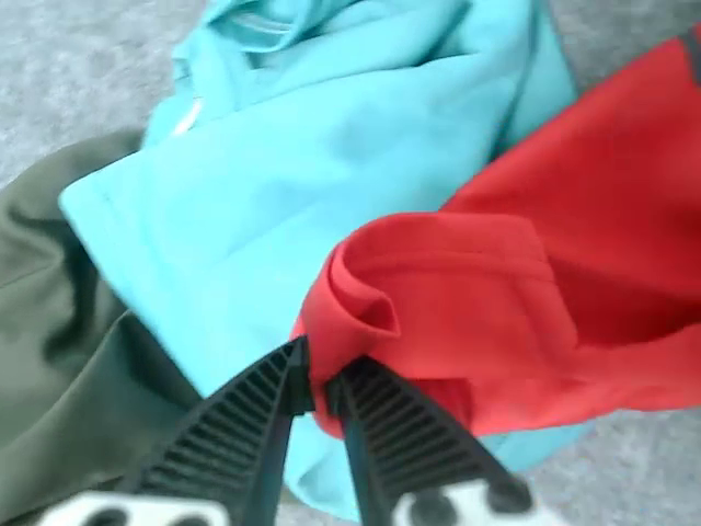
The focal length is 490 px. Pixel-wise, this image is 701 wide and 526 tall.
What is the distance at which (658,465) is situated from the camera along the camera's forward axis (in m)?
0.178

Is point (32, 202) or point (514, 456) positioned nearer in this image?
point (514, 456)

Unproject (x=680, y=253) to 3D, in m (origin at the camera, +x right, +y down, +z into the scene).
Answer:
(0.105, -0.003, 0.157)

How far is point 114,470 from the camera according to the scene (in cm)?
16.7

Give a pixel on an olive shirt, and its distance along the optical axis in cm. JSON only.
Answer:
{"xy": [55, 363], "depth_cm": 18.1}

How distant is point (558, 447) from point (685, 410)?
0.046 m

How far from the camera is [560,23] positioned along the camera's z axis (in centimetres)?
17.4

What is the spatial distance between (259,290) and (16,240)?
113 millimetres

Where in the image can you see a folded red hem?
(438, 297)

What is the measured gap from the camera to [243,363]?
17.2cm

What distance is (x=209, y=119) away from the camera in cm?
18.3

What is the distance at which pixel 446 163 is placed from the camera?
0.163m

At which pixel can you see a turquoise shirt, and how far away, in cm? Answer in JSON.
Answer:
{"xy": [319, 144], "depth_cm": 16.0}

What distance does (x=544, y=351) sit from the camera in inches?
5.92

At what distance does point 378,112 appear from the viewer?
0.158 m

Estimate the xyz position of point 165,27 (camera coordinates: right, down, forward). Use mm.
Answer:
(-79, -102, 214)

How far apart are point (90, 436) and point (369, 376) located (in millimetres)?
106

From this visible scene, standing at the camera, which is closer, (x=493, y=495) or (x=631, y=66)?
(x=493, y=495)

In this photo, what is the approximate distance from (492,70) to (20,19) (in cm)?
22.2

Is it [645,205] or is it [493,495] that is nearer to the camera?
[493,495]
